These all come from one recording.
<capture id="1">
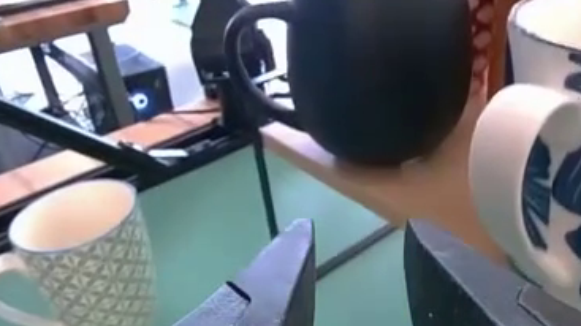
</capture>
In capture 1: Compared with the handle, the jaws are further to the right in the image.
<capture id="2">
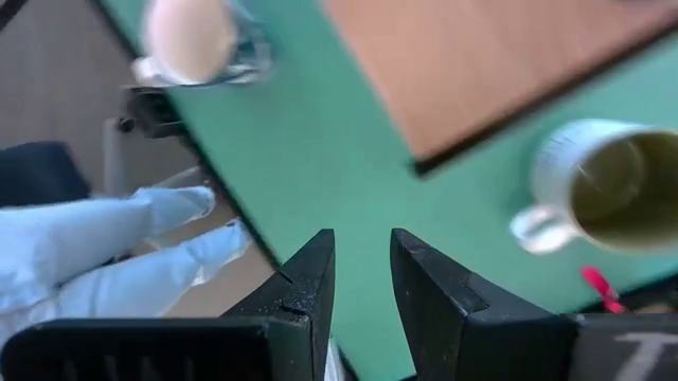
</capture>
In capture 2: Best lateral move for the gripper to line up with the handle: right.
